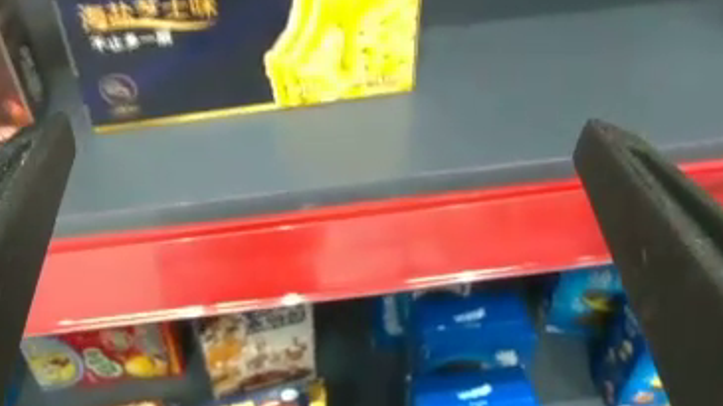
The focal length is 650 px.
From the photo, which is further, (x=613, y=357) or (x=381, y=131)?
(x=613, y=357)

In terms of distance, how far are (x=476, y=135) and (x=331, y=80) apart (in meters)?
0.071

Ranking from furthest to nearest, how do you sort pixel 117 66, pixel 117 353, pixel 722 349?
pixel 117 353, pixel 117 66, pixel 722 349

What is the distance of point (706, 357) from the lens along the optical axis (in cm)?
9.5

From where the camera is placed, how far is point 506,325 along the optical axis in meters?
0.571

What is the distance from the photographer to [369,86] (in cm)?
31.1

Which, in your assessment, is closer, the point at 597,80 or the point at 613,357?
the point at 597,80

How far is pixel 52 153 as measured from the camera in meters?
0.108

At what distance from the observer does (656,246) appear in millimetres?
105

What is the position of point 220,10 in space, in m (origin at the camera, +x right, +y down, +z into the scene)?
(-0.060, -0.082, 0.266)

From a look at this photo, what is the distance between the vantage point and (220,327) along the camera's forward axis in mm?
562

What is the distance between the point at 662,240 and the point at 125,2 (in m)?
0.224

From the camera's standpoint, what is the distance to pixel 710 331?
94 millimetres

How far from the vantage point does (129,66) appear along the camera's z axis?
0.272 m

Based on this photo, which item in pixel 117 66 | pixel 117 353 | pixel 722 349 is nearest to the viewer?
pixel 722 349

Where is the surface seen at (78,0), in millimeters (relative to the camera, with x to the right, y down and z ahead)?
(-116, -83, 248)

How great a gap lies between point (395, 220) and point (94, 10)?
152 mm

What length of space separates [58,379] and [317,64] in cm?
46.5

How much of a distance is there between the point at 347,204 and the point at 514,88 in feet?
0.371

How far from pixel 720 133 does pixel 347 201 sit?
16.9cm

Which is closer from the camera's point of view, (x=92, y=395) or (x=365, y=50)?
(x=365, y=50)

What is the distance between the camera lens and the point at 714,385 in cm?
9.3

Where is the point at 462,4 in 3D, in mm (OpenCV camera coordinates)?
(58, -117, 386)
